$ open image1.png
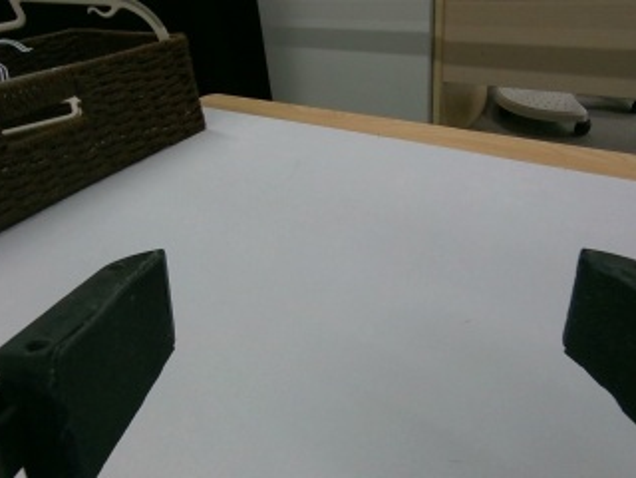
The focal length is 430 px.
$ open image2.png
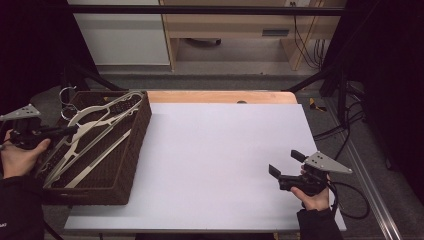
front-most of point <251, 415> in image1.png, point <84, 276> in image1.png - Point <251, 415> in image1.png
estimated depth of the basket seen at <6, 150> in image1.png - 410 millimetres
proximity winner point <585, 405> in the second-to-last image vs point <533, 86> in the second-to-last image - Point <585, 405> in the second-to-last image
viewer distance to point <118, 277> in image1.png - 79 millimetres
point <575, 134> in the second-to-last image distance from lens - 1681 millimetres
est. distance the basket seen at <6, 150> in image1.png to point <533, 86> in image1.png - 1382 millimetres
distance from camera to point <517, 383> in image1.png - 229 millimetres
